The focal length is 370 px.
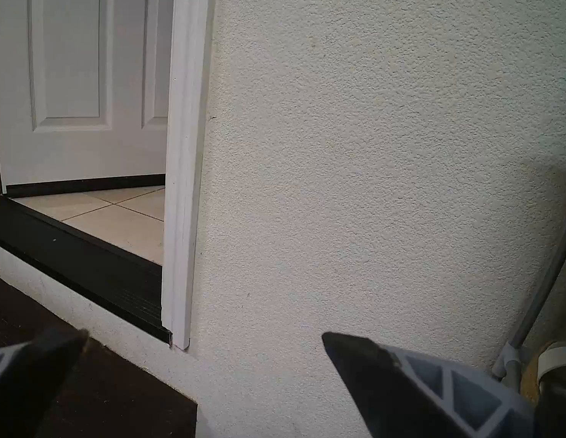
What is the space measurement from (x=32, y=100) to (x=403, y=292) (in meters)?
1.09

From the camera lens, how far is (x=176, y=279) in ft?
1.85

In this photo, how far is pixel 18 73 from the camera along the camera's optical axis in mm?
904

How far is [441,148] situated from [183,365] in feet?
1.74

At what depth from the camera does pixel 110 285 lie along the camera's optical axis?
704mm

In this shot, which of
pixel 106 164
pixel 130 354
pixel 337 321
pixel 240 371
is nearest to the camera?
pixel 337 321

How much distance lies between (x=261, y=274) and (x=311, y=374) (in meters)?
0.16

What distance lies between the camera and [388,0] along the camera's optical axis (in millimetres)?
371

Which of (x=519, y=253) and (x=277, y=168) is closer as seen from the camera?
(x=519, y=253)

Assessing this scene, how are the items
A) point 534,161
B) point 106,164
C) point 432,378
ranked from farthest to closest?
point 106,164, point 534,161, point 432,378

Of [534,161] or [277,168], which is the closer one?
[534,161]

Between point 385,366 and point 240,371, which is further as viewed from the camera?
point 240,371

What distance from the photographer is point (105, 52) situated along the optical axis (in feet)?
3.43

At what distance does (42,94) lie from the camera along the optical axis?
0.97 metres

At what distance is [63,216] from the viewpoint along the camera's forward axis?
949 millimetres

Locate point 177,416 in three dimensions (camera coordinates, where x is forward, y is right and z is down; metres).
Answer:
(0.618, -0.179, 0.356)

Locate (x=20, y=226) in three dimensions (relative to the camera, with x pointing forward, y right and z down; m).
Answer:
(0.865, -0.690, 0.012)

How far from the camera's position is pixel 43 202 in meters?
1.01

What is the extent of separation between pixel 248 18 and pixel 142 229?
685 mm

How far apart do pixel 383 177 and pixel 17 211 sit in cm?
99.6

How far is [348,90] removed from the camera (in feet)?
1.34

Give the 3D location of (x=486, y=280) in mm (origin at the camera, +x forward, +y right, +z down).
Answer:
(402, 215, 63)

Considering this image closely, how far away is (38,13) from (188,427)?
1123mm
